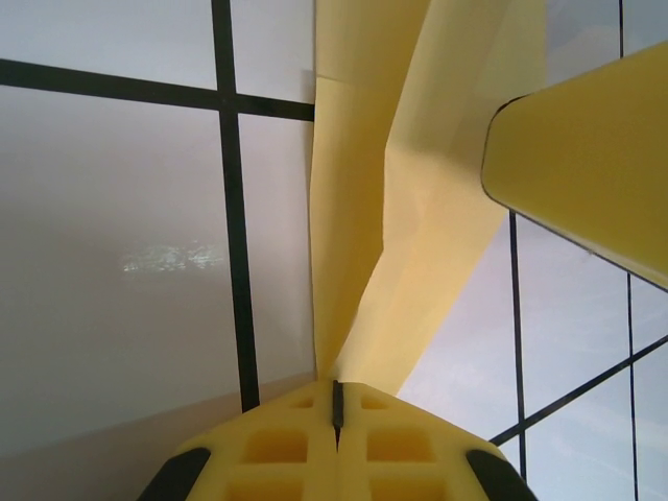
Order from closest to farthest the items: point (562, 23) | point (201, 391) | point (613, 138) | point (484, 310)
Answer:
point (613, 138), point (201, 391), point (484, 310), point (562, 23)

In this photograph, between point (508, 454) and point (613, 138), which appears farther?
point (508, 454)

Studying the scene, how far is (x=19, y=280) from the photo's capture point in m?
0.06

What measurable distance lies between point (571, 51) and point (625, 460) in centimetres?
19.0

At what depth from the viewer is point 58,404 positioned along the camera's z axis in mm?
66

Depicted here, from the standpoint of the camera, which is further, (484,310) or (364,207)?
(484,310)

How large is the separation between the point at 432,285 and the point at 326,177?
0.04 metres

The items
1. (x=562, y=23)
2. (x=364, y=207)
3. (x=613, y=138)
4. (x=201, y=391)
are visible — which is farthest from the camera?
(x=562, y=23)

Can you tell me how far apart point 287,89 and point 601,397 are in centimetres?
18.9

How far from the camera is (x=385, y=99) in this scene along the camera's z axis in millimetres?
103

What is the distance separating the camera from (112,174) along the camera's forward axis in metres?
0.07

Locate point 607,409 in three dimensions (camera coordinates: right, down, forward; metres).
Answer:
(0.126, 0.072, 0.187)

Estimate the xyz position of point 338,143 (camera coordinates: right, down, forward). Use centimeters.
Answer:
(0.2, -2.6, 9.6)

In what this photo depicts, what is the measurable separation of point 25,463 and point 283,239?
0.189 ft

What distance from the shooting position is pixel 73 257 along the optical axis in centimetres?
6.7

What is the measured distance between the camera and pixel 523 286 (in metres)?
0.14

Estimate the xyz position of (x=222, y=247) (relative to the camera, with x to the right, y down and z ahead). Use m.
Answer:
(-0.022, -0.001, 0.082)

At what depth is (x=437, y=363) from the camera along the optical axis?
119 mm

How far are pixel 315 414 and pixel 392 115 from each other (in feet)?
0.24

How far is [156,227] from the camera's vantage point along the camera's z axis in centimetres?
7.5

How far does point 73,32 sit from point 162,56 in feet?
0.04

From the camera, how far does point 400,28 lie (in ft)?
0.35

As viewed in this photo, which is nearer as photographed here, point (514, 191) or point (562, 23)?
point (514, 191)
